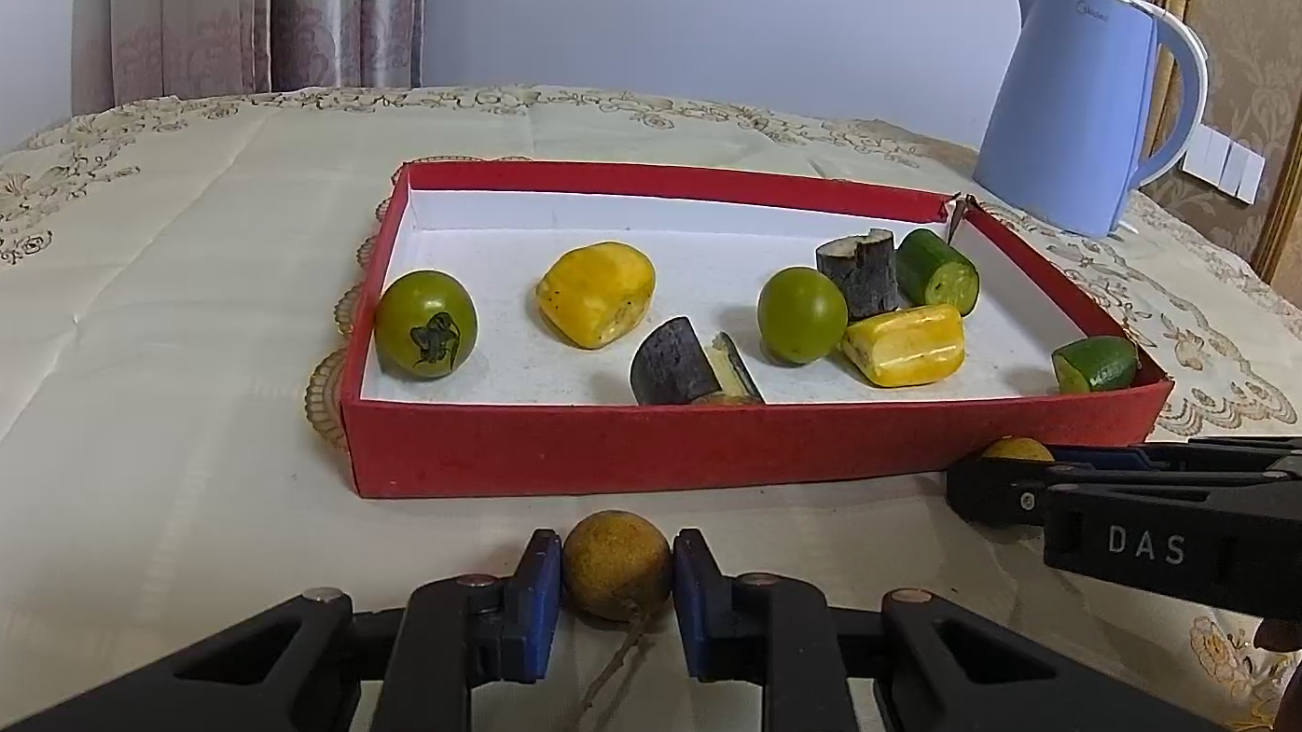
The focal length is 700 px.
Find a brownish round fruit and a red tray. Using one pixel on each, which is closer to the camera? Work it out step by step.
Brownish round fruit: pixel (618, 573), depth ≈ 14.5 cm
Red tray: pixel (716, 447), depth ≈ 18.8 cm
Compare the depths: 14.5 < 18.8
Closer to the camera: brownish round fruit
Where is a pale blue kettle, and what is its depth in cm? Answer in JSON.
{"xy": [1080, 106], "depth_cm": 47.6}
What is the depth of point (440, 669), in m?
0.075
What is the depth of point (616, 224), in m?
0.342
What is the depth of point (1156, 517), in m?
0.109
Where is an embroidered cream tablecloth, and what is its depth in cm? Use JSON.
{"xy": [110, 321], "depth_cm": 23.4}
